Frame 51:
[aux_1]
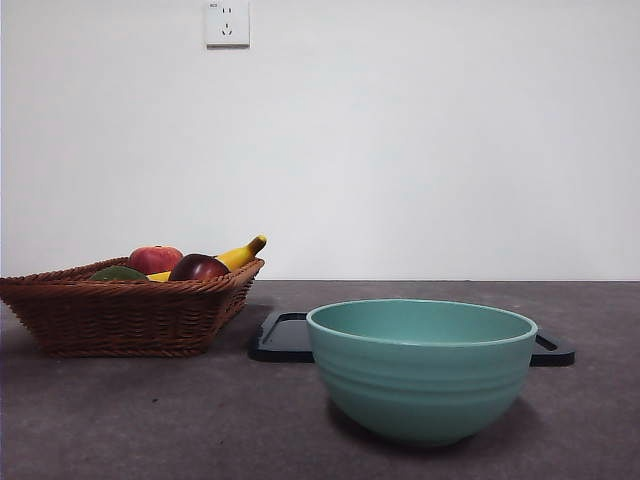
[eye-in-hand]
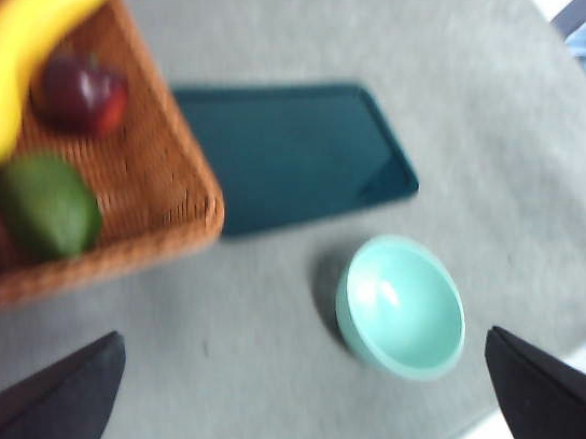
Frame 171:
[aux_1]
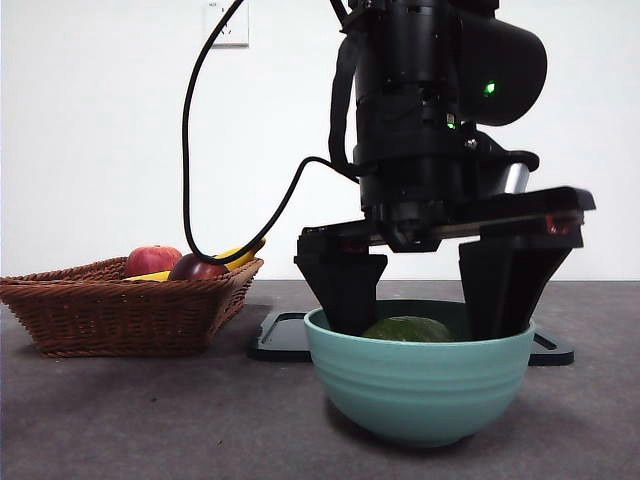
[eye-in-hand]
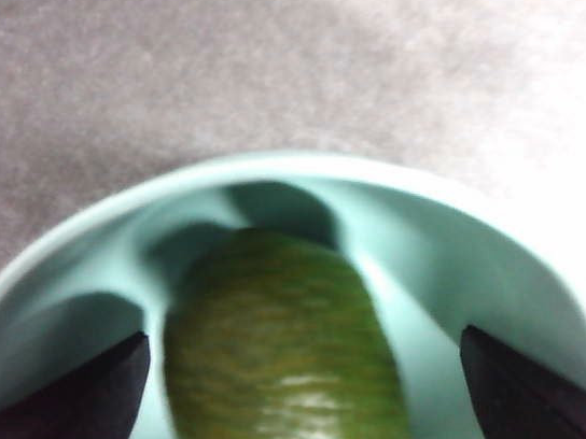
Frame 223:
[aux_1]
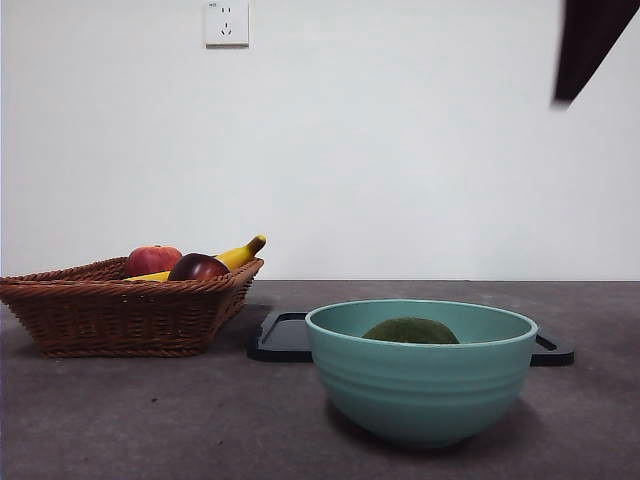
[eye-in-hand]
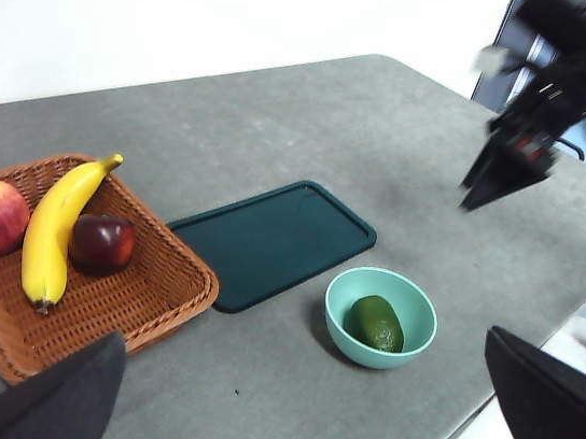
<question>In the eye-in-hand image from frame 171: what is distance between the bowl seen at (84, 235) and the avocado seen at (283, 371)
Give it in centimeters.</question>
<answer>6</answer>
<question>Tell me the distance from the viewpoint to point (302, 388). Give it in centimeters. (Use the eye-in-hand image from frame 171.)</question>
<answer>9</answer>
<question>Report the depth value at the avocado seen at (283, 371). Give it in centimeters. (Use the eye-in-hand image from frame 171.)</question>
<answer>9</answer>
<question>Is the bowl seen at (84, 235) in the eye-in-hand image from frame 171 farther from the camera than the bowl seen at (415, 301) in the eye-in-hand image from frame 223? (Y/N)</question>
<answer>N.</answer>
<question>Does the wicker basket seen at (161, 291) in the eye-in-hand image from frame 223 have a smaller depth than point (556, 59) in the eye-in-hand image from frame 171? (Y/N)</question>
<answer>N.</answer>
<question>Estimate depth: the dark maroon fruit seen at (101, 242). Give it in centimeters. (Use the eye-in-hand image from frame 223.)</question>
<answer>51</answer>
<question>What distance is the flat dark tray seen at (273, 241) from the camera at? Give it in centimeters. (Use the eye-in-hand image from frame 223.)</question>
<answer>65</answer>
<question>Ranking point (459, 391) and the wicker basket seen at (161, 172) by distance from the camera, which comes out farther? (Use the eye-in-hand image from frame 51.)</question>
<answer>point (459, 391)</answer>
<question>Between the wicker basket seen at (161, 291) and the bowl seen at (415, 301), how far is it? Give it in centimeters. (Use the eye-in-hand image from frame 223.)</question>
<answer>28</answer>
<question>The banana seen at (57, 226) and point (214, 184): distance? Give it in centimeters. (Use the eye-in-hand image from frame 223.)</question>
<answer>25</answer>
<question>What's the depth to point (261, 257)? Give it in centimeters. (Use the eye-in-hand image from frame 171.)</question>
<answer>10</answer>
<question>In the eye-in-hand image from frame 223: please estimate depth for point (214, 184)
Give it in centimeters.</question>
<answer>73</answer>
